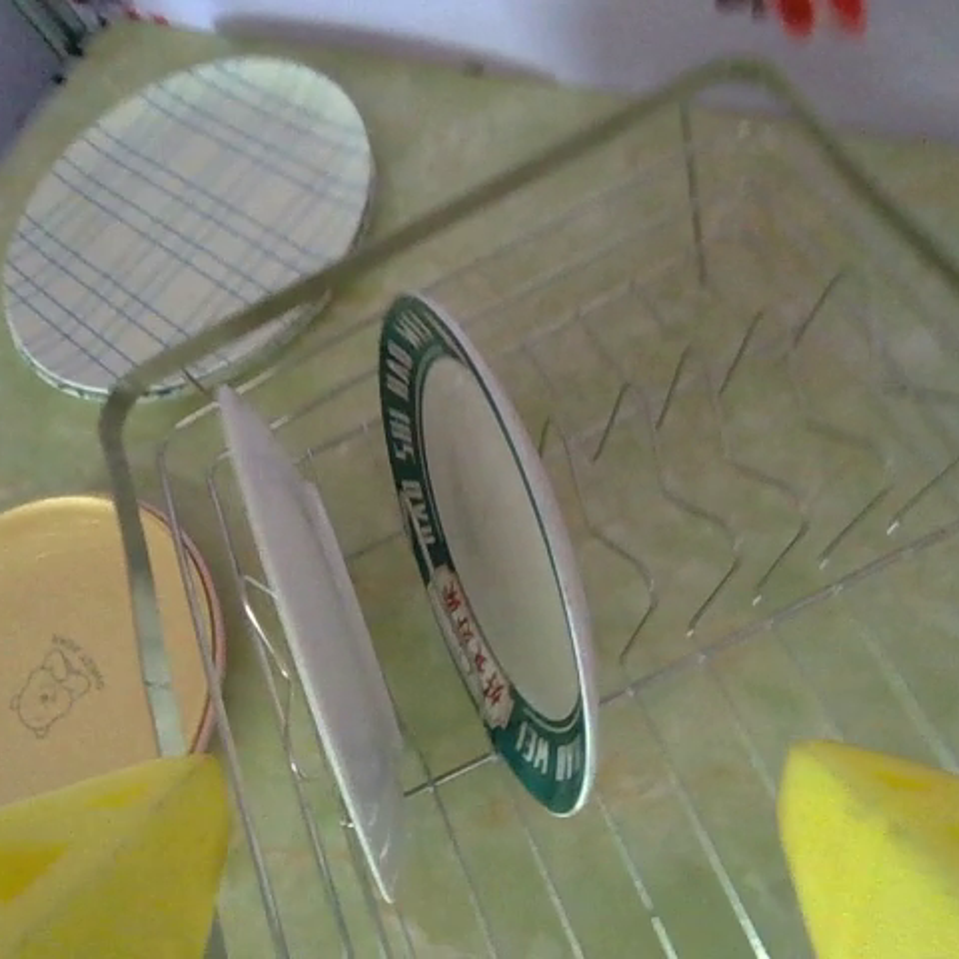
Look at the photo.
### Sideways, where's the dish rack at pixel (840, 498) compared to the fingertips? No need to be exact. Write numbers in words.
Fifteen centimetres to the right.

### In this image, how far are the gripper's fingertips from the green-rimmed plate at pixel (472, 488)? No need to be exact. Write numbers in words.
Twenty centimetres.

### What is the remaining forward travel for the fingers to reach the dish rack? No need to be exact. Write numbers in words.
Twenty-four centimetres.

